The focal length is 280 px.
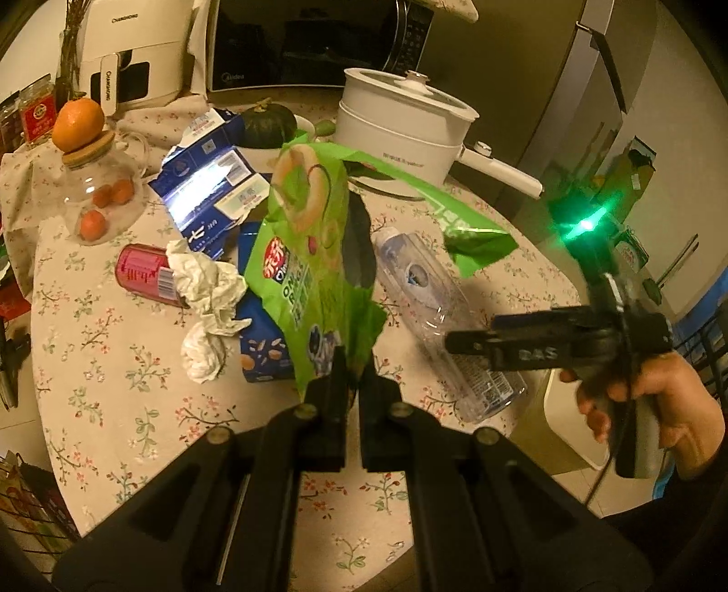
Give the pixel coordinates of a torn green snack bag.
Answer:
[310,255]

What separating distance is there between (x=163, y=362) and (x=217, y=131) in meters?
0.269

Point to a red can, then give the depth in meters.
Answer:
(141,273), 0.204 meters

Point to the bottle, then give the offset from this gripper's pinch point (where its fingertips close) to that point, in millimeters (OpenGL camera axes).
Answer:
(437,296), offset (89, 25, -153)

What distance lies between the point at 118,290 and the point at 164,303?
0.223 ft

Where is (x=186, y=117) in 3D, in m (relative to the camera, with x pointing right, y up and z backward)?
(-0.300, 0.304, -0.370)

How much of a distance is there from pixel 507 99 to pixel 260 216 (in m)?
0.631

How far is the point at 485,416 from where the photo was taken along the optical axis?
218 mm

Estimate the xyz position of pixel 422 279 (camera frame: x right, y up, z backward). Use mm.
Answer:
(75, 8, -295)

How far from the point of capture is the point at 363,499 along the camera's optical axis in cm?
17.2

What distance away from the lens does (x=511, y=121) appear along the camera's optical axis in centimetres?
50.5

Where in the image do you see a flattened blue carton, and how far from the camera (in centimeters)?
(209,191), 30.1 centimeters

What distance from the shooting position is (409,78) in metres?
0.355

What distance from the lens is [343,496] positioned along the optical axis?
17.1cm

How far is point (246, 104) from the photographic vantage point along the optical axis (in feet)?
1.364

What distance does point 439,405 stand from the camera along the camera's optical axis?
0.236m

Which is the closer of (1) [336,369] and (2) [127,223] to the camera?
(1) [336,369]

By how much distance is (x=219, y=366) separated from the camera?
20.8cm

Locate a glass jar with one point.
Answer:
(100,196)

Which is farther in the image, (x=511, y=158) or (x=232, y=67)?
(x=511, y=158)

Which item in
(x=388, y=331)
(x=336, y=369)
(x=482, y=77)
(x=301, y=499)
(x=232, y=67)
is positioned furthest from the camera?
(x=482, y=77)

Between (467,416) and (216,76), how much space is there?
0.575 metres

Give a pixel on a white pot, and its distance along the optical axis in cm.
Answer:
(401, 123), 33.6 cm
